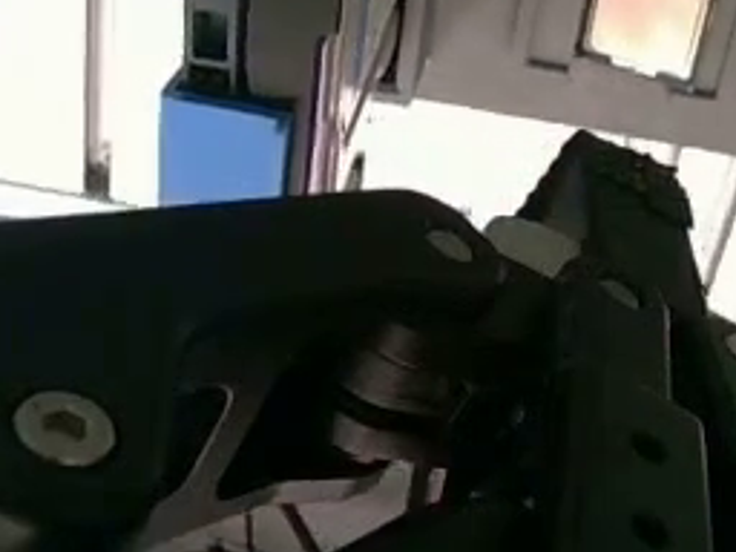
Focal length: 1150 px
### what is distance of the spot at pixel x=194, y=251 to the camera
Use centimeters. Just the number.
9.7

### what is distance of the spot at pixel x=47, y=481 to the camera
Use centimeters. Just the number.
7.2

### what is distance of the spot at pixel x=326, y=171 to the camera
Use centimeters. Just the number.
20.4

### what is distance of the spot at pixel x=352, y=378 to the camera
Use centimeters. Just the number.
11.0

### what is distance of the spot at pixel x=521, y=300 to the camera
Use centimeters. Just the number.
11.7

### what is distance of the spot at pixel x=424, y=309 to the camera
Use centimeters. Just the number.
10.6

